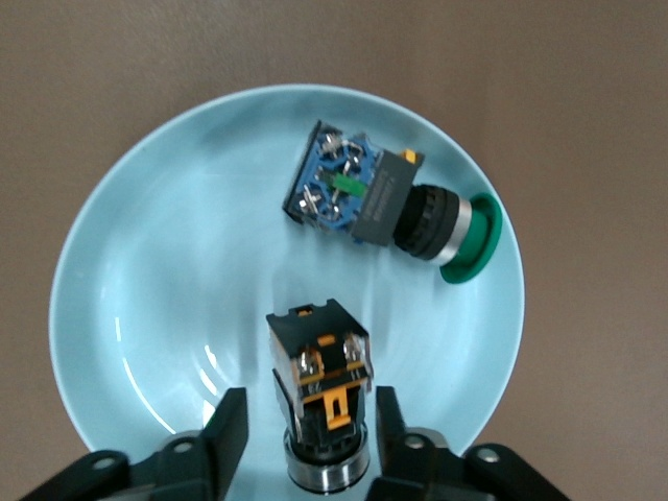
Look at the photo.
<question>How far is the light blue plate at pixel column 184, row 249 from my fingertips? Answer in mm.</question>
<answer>Approximately 81 millimetres.</answer>
